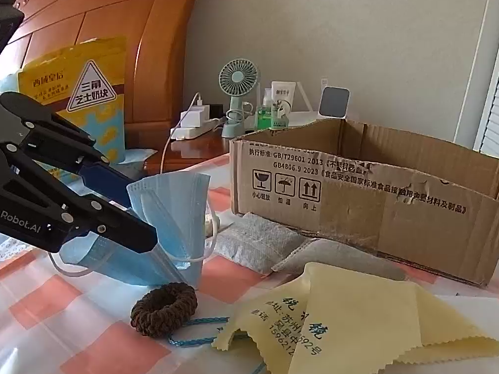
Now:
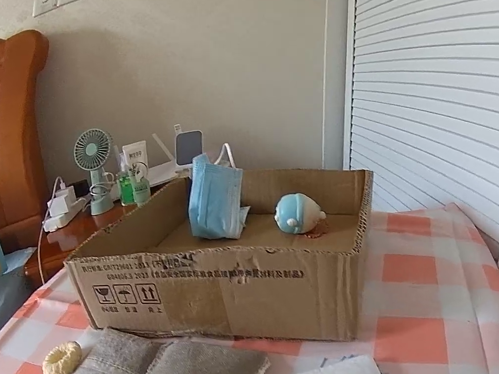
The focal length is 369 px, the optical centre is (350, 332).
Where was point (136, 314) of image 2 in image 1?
[287, 207]
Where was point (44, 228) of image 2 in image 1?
[172, 135]
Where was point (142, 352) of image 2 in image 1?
[288, 237]
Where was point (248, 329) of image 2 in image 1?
[394, 249]
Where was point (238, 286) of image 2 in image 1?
[402, 205]
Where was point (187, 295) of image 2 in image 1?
[349, 201]
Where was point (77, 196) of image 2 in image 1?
[211, 116]
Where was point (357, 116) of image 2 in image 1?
[494, 121]
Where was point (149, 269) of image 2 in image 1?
[321, 166]
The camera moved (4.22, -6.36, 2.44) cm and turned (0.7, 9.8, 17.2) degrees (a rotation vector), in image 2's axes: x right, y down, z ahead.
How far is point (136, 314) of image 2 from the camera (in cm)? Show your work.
Match in image 1: (287, 207)
Lens distortion: too large to triangulate
Estimated depth ≈ 27.1 cm
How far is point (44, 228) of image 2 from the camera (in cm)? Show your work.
Match in image 1: (172, 135)
Lens distortion: too large to triangulate
Estimated depth ≈ 63.0 cm
